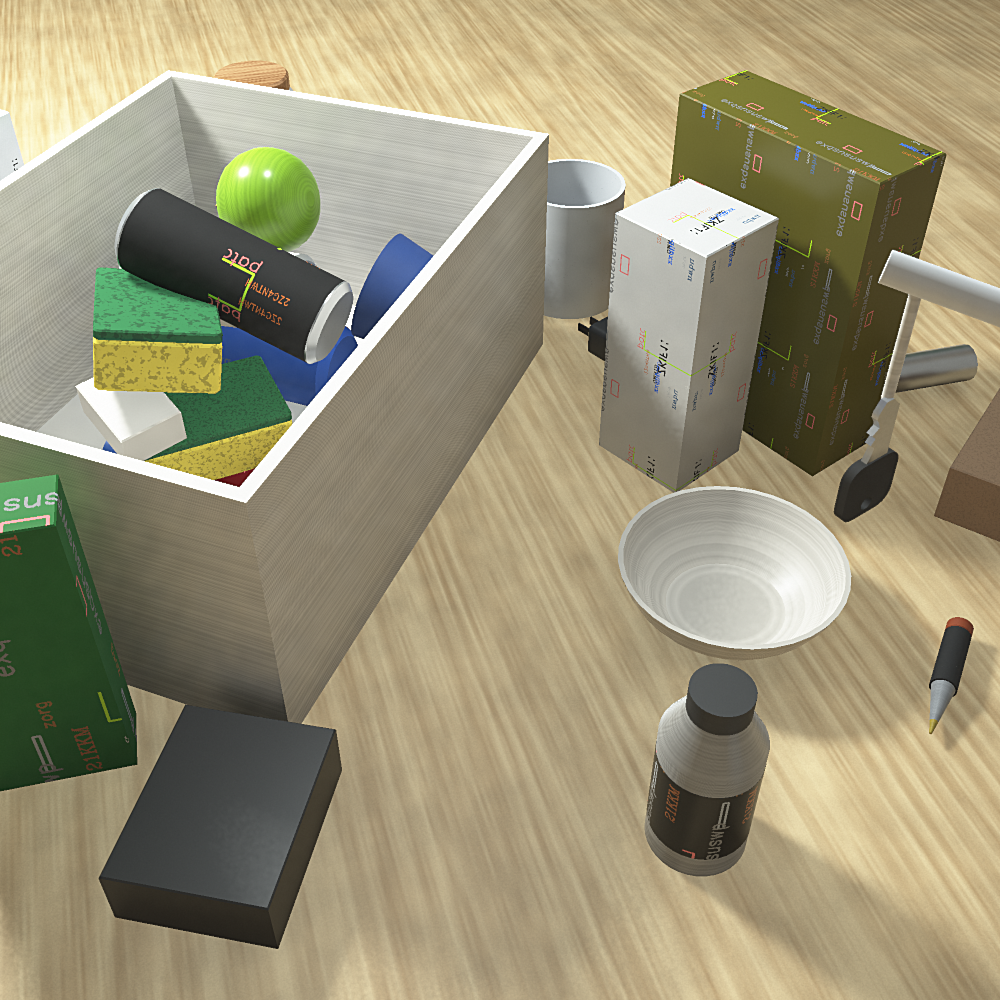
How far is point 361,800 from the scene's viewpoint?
60.3cm

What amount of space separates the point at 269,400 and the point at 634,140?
613 mm

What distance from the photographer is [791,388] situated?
2.535 feet

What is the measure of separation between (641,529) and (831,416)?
6.24 inches

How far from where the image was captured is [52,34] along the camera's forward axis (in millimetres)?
1389

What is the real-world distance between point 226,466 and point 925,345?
539 millimetres

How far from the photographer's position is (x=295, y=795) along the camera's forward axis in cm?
56.3

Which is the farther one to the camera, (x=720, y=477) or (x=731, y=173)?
(x=720, y=477)

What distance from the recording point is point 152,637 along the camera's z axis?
0.618 m

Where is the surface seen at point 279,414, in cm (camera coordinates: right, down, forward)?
(-13.2, -5.1, 70.9)

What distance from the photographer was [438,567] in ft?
2.391

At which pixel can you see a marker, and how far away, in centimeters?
[948,667], 65.0 centimeters

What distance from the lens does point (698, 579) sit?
0.715 metres

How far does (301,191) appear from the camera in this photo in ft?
2.556

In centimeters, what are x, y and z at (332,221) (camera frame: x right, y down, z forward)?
(-12.8, -21.2, 90.0)

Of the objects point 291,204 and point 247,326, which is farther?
point 291,204

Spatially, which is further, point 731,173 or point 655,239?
point 731,173
